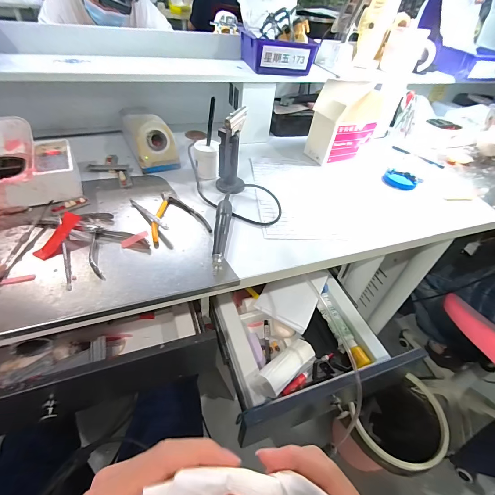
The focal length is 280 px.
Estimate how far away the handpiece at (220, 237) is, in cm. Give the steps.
Edge pixels: (226, 194), (217, 271)
True span ~ 13.2 cm
Span in the image = sqrt((226 - 217)**2 + (271 - 194)**2) = 78 px
Distance from the camera = focal length * true span / span in the image = 280 * 13.2 / 78 = 47.4 cm
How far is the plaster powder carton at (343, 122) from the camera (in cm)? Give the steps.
Edge pixels: (335, 79), (335, 162)
True span ~ 21.0 cm
Span in the image = 162 - 79 = 83 px
Distance from the camera = focal length * true span / span in the image = 280 * 21.0 / 83 = 70.8 cm
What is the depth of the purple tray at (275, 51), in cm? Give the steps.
Edge pixels: (240, 48), (314, 61)
True span ~ 18.2 cm
Span in the image = sqrt((314 - 240)**2 + (61 - 48)**2) = 75 px
Distance from the camera = focal length * true span / span in the image = 280 * 18.2 / 75 = 67.9 cm
